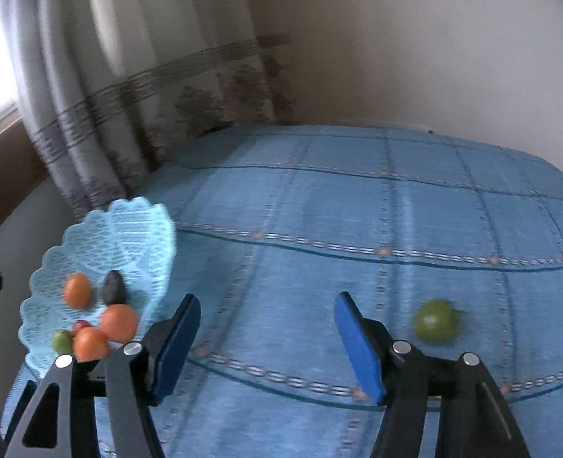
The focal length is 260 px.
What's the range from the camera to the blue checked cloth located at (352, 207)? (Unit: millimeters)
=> 273
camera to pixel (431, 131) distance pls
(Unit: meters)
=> 0.887
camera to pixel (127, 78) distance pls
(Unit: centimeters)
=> 30.9
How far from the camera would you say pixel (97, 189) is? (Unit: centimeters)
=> 27.2
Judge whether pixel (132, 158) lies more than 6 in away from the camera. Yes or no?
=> yes
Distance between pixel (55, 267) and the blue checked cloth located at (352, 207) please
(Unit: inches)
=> 14.4
